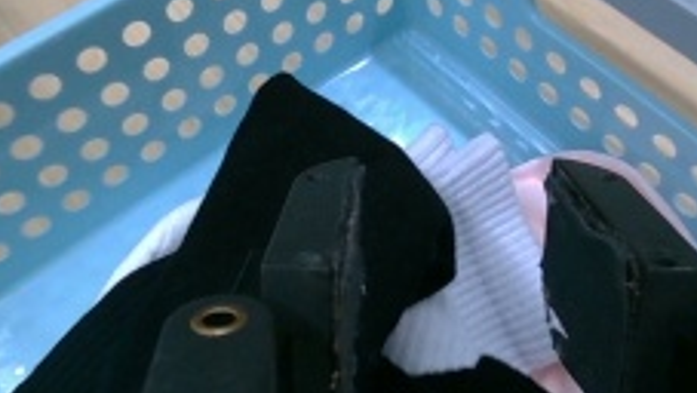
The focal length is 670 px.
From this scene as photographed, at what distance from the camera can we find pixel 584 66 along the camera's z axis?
8.11 inches

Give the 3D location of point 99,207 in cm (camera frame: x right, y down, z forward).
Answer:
(-8.6, 0.4, 24.0)

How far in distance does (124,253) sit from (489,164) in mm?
136

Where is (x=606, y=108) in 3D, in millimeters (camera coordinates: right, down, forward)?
(83, -28, 209)

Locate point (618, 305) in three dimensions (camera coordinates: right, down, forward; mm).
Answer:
(30, 12, 73)

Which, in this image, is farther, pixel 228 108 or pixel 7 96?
pixel 228 108

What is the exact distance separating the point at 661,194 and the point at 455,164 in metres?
0.076

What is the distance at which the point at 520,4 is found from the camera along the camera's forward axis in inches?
8.49

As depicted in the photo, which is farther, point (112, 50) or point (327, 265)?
point (112, 50)

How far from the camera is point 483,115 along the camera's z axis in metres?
0.254

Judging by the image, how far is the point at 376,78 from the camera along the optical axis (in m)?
0.269

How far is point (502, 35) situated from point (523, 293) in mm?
96

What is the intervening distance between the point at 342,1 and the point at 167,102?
0.242 ft

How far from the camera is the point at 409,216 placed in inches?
6.59

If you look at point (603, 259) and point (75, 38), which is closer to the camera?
point (603, 259)

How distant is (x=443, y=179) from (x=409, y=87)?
0.093 m

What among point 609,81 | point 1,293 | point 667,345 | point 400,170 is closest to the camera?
point 667,345

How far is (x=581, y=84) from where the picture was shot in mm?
213

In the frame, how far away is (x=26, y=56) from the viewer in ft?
0.614

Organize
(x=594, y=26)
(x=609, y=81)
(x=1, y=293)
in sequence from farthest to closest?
(x=594, y=26) > (x=1, y=293) > (x=609, y=81)

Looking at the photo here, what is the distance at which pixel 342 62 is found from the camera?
0.880 ft

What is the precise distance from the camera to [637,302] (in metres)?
0.070
